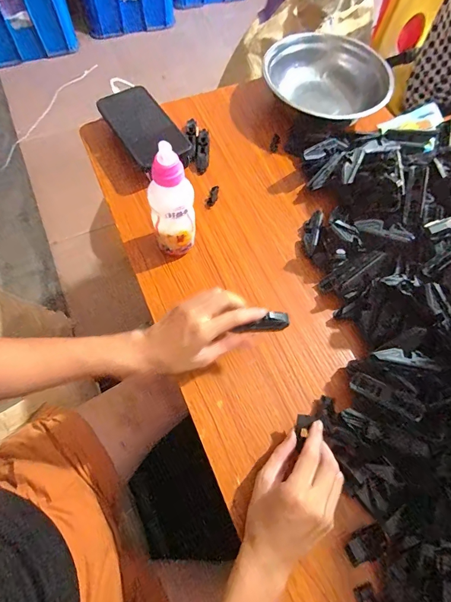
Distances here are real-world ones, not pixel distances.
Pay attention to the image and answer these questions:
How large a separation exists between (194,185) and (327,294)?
0.256m

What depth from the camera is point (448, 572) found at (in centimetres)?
31.1

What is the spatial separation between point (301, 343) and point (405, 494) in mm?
184

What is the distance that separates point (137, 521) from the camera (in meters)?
0.559

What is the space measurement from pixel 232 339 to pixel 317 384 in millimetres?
118

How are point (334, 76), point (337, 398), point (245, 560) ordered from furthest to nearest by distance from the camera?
point (334, 76) > point (337, 398) > point (245, 560)

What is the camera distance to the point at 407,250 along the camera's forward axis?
428 mm

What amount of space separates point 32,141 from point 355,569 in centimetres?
171.9

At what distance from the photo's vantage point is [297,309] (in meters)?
0.456

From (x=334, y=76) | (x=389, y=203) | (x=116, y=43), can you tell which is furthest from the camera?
(x=116, y=43)

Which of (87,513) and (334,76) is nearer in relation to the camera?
(87,513)

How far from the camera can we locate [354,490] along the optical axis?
35.9 cm

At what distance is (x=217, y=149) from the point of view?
0.567m

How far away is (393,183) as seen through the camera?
45.8 cm

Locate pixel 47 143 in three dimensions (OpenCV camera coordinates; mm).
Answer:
(-753, -663, 1484)

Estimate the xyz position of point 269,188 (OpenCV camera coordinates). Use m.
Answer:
(0.068, -0.172, 0.536)

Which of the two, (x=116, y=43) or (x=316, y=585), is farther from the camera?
(x=116, y=43)

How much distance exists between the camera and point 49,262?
3.782 feet

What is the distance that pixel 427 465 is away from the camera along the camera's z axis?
34.3 cm

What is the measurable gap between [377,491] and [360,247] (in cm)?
27.4

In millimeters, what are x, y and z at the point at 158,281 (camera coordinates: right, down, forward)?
(-87, -25, 454)

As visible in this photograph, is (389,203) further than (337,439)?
Yes

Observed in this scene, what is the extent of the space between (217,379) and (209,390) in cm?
1.5
